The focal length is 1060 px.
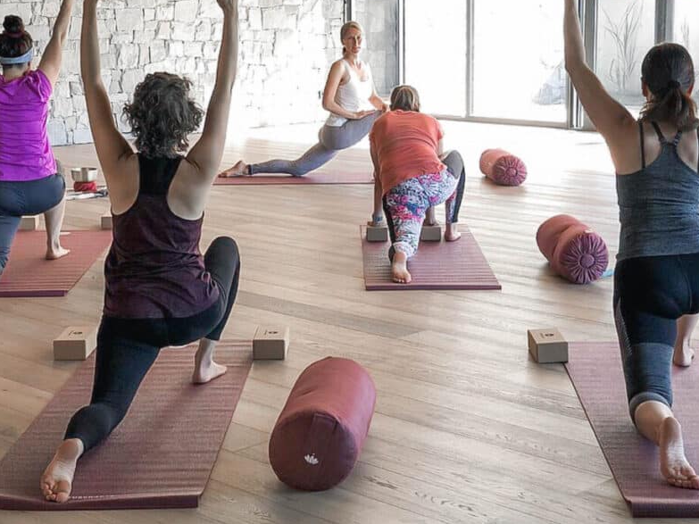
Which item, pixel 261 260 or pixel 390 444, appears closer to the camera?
pixel 390 444

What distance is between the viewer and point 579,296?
4079 mm

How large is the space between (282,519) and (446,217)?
292cm

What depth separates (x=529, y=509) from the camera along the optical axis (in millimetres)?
2293

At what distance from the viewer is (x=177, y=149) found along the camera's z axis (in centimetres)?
254

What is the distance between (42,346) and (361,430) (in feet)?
4.87

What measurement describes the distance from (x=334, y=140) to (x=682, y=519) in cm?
485

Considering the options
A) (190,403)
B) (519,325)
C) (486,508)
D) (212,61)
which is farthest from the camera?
(212,61)

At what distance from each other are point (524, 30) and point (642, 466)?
850cm

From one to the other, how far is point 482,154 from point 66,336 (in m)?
4.32

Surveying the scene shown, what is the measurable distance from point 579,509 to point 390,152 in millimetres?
2489

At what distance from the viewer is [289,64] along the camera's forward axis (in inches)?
423

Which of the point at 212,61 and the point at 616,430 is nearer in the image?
the point at 616,430

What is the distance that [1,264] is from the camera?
4292mm

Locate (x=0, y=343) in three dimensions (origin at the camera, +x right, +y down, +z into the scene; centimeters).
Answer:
(-117, 27, 358)

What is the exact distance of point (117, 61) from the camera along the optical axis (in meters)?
9.38

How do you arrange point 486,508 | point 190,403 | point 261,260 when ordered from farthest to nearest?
point 261,260 → point 190,403 → point 486,508

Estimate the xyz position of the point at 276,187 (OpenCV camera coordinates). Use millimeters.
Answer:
(-476, -489, 6896)

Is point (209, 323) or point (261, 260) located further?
point (261, 260)

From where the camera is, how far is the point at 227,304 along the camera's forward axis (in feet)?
9.34

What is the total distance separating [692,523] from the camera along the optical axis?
7.22ft

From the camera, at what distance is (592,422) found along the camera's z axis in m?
2.77

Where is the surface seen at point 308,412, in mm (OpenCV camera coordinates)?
(-91, 336, 2369)
